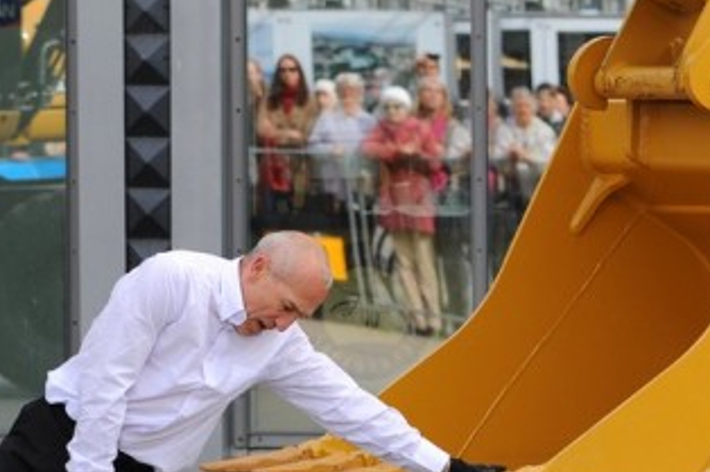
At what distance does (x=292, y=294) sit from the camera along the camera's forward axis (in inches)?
546

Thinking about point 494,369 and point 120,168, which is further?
point 120,168

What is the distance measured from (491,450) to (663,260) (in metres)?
0.71

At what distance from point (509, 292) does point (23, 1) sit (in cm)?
902

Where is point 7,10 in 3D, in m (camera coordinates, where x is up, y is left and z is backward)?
(0.96, 1.48, -25.39)

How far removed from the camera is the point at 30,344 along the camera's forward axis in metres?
25.6

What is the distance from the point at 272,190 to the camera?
82.8 ft

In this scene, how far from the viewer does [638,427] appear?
14.7 meters

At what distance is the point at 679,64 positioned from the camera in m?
15.2

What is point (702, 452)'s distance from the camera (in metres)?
14.8

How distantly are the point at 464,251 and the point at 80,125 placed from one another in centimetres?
172

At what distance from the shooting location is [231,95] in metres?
25.1

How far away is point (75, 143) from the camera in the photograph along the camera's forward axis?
82.3ft

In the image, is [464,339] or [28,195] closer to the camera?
[464,339]

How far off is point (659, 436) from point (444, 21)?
34.3 ft

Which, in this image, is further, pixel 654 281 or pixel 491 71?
pixel 491 71

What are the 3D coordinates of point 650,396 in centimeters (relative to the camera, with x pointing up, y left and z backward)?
(-40, -73, -1472)

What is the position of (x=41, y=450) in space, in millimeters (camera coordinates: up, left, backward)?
(-510, 744, -14176)

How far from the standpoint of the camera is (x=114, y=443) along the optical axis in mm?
13882

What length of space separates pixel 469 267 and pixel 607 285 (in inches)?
342

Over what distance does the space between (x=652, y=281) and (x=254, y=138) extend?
873 cm
